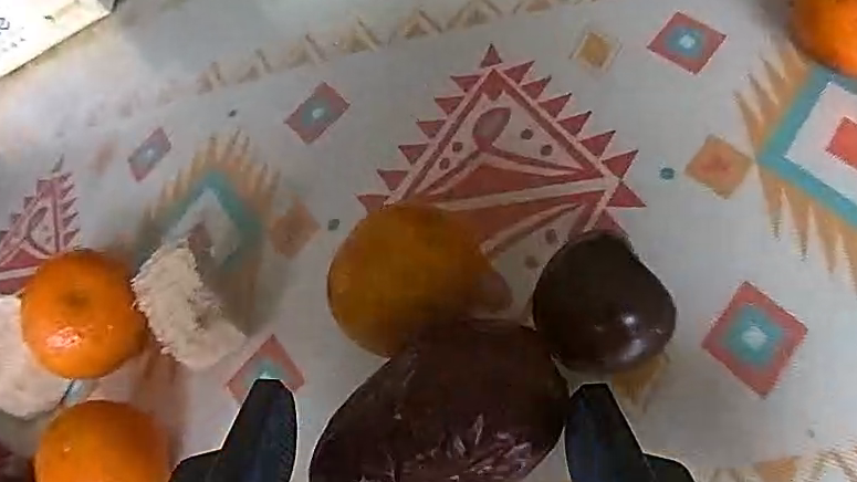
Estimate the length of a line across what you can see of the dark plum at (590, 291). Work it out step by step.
Actual size ≈ 2.7 cm
Edges: (563, 247), (637, 367)
Size in pixels = √((637 - 563)² + (367 - 247)²) = 141 px
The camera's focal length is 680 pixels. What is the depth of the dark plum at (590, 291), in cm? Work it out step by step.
Depth = focal length × actual size / size in pixels = 680 × 2.7 / 141 = 13.0 cm
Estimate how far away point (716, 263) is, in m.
0.137
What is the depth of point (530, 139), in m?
0.174
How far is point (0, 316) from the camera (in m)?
0.172
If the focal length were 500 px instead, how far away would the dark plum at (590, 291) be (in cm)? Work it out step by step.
Depth = focal length × actual size / size in pixels = 500 × 2.7 / 141 = 9.6 cm
